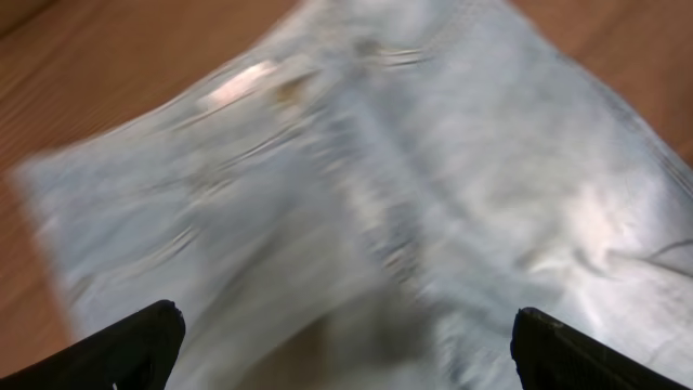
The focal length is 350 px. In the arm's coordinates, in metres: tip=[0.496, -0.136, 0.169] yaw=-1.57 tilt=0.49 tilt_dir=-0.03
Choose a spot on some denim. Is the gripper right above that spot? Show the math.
Denim: pixel (429, 187)
Going straight down, the gripper lands at: (342, 249)
Offset right in the picture ≈ 0.066 m
Offset up in the picture ≈ 0.047 m
Picture right, in the arm's axes = (cos(yaw), sin(yaw)) = (cos(-1.57), sin(-1.57)) = (0.001, -1.000)
Picture up, in the arm's axes = (-sin(yaw), cos(yaw)) = (1.000, 0.001)
Move = offset right × picture right + offset up × picture up = 0.066 × (0.001, -1.000) + 0.047 × (1.000, 0.001) = (0.047, -0.066) m
Target = tip + move = (0.496, -0.136) + (0.047, -0.066) = (0.543, -0.202) m
Distance to move = √(0.047² + (-0.066)²) = 0.081 m
Lined up (within 0.02 m)? 0.081 ≥ 0.02, so no
